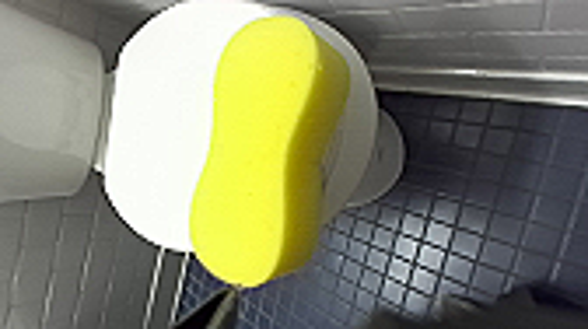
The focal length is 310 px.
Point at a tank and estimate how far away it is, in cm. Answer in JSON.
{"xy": [50, 71], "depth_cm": 50.7}
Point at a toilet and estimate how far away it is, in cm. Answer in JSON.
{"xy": [120, 124], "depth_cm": 56.7}
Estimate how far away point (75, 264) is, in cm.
86.3
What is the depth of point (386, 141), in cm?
62.0
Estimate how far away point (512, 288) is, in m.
0.542
